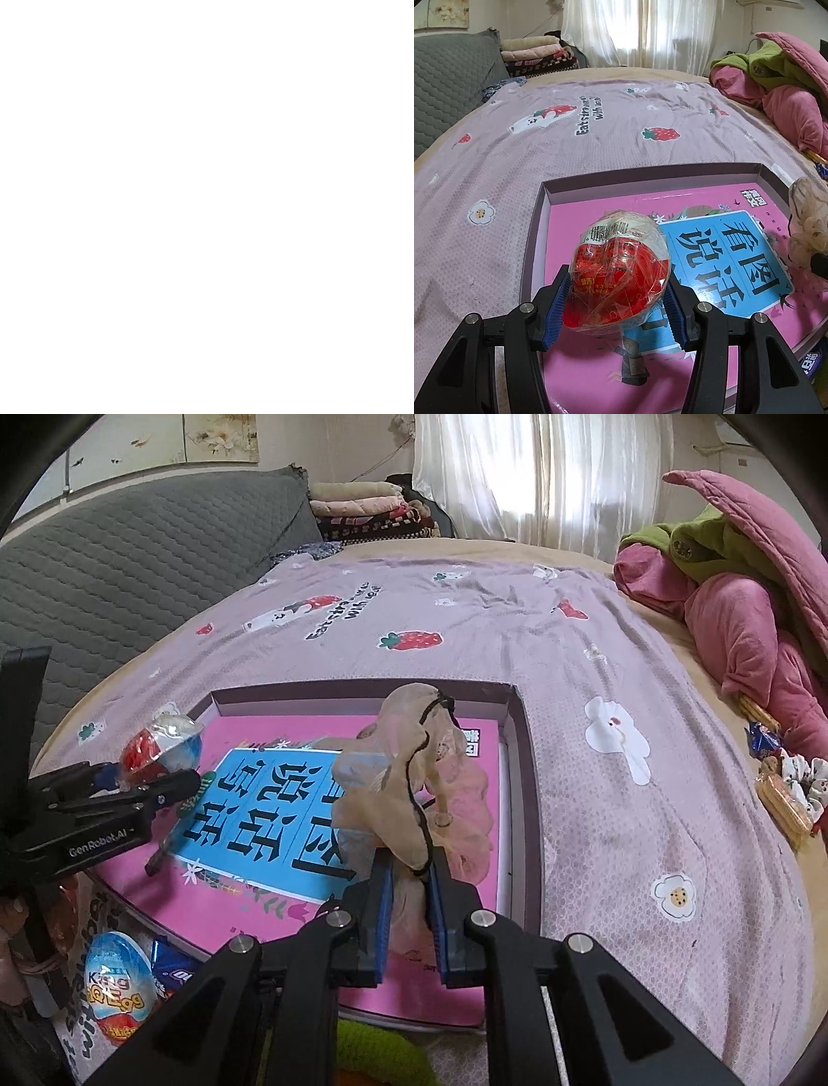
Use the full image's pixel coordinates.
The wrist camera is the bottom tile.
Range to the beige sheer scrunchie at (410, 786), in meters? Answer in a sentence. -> The beige sheer scrunchie at (410, 786) appears at a camera distance of 0.111 meters.
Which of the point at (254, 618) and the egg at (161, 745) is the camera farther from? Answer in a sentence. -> In this photo, of the point at (254, 618) and the egg at (161, 745), the more distant one is the point at (254, 618).
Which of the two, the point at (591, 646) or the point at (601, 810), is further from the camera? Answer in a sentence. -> Of the point at (591, 646) and the point at (601, 810), the one with the larger depth is the point at (591, 646).
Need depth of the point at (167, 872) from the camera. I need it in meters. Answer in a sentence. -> From the viewpoint of this photo, the point at (167, 872) is 0.161 meters away.
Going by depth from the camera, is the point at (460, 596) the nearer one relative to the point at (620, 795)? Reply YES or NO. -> NO
